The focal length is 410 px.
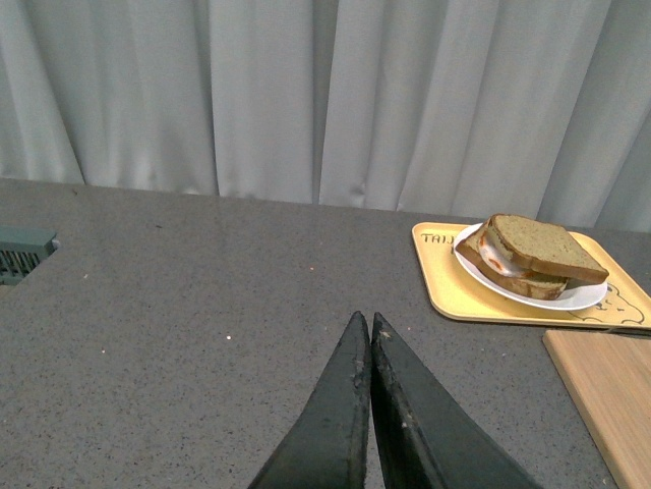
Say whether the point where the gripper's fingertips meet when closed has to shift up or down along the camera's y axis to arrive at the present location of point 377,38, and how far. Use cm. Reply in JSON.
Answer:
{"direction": "up", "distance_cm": 32.2}

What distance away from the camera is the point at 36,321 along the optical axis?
0.461 meters

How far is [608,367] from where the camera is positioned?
44.0 centimetres

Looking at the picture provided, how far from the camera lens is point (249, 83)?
625 mm

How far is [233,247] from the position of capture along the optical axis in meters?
0.615

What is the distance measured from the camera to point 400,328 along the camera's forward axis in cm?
48.8

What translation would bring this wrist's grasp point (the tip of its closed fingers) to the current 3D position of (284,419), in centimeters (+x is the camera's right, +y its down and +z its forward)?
(-4.8, 13.8, 27.3)

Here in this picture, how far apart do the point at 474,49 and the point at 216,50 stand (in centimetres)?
37.5

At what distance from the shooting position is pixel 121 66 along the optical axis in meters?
0.641

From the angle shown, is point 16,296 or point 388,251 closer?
point 16,296

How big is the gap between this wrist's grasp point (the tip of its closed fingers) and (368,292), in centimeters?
44.5

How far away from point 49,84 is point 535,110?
2.544 ft

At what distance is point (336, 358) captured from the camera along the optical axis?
79 mm

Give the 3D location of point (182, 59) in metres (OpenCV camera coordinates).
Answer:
(-0.217, -0.290, 0.613)

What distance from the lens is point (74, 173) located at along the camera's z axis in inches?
29.36

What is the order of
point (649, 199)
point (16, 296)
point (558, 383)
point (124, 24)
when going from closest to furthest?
1. point (558, 383)
2. point (16, 296)
3. point (124, 24)
4. point (649, 199)

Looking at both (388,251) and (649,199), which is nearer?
(388,251)

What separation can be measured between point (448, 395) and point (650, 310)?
2.084ft

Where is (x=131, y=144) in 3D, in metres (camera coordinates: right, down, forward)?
(-0.346, -0.190, 0.722)

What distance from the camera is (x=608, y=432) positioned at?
0.371m

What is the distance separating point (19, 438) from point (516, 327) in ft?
1.730

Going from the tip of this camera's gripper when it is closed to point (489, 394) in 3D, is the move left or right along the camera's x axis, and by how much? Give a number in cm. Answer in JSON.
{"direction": "right", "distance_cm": 15.9}

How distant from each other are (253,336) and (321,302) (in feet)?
0.335

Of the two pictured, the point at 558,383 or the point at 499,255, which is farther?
the point at 499,255

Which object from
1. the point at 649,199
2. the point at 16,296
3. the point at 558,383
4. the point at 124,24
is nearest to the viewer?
the point at 558,383

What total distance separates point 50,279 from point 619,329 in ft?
2.411

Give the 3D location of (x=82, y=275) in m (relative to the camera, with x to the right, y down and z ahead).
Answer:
(-0.323, 0.033, 0.537)
